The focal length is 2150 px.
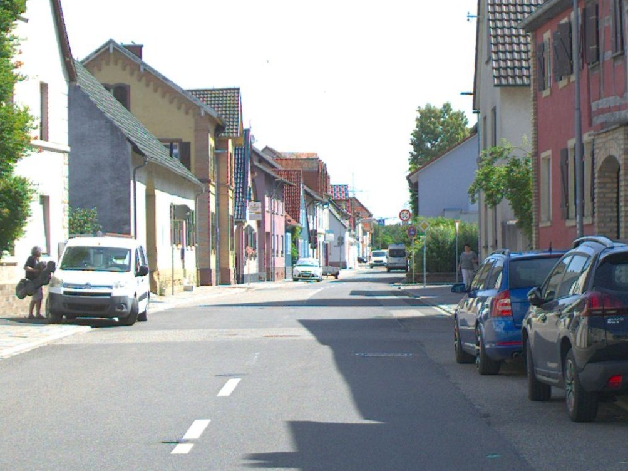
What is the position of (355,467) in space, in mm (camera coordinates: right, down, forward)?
(284, 1567, 14551)

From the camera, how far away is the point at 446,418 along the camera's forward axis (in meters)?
18.9

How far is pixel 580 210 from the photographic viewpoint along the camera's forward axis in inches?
1711

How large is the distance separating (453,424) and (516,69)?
1616 inches

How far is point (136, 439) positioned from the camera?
16.6 metres

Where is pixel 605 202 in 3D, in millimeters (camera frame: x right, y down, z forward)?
(5447, -614, 40091)

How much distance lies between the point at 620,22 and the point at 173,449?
23.7m

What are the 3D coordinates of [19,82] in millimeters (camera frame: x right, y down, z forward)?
(-6050, -3104, 44011)

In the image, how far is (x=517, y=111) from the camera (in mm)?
58819

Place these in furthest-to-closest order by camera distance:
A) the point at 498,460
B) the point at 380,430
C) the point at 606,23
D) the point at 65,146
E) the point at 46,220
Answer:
the point at 65,146, the point at 46,220, the point at 606,23, the point at 380,430, the point at 498,460

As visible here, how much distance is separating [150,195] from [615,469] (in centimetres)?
5094

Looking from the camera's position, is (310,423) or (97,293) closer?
(310,423)

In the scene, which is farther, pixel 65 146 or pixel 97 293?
pixel 65 146

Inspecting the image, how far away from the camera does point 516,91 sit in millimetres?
59138

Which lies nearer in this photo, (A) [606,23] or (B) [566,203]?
(A) [606,23]

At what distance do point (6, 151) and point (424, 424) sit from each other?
26780 millimetres

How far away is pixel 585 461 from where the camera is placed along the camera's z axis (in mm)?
15160

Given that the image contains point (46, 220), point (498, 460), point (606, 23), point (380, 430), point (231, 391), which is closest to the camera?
point (498, 460)

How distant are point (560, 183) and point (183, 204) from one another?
32.6 m

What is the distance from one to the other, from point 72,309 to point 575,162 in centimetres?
1069

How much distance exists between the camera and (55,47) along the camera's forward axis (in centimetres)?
4985

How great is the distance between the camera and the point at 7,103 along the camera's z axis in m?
44.2

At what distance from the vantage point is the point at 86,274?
141 ft
